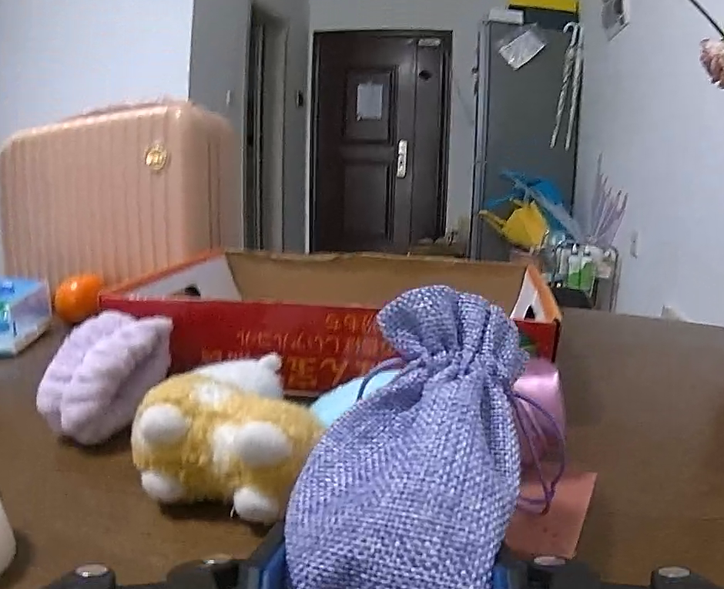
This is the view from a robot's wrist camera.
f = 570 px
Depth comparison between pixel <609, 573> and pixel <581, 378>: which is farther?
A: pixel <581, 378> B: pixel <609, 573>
A
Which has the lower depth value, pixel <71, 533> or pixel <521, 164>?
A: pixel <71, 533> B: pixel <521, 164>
A
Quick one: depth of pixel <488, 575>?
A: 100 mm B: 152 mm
A
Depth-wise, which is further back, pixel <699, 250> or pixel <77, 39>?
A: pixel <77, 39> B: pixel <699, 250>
A
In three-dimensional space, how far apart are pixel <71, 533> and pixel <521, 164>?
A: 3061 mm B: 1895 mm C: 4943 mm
A
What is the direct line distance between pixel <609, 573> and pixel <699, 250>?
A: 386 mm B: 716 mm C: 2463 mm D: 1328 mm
D
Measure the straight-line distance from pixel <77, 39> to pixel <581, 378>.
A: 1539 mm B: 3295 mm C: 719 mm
B
